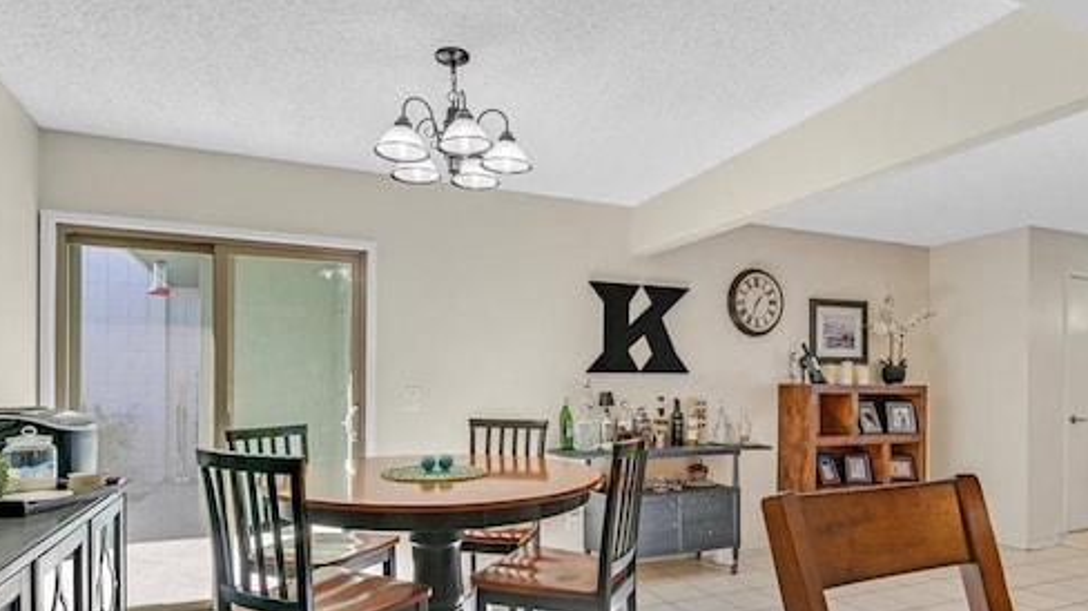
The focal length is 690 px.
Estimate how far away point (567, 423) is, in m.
4.293
